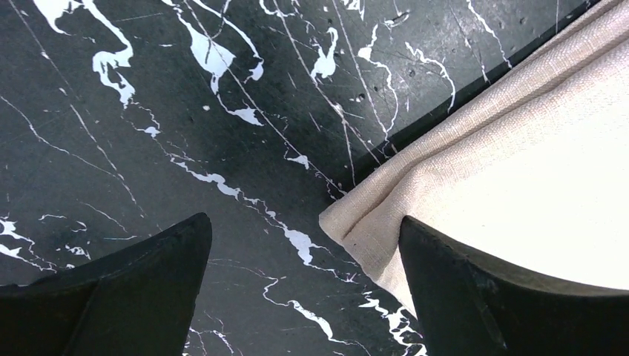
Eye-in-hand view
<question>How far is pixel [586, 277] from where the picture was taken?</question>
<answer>0.211 m</answer>
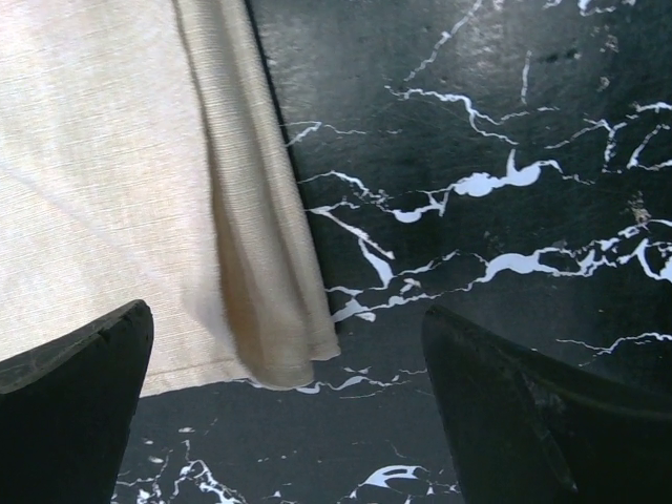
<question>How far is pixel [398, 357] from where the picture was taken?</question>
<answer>0.195 m</answer>
